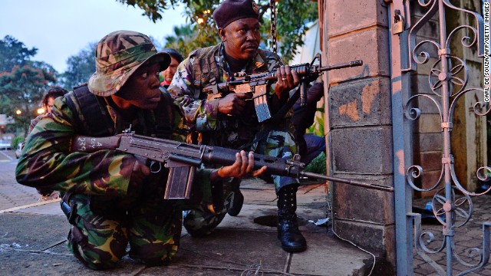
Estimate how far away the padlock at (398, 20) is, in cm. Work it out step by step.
Edges: (398, 9), (396, 34)
True span ≈ 14.4 cm
Apparent span = √((398 - 396)² + (34 - 9)²) = 25 px
Focal length ≈ 380 px
Distance = focal length × true span / apparent span = 380 × 14.4 / 25 = 218.9 cm
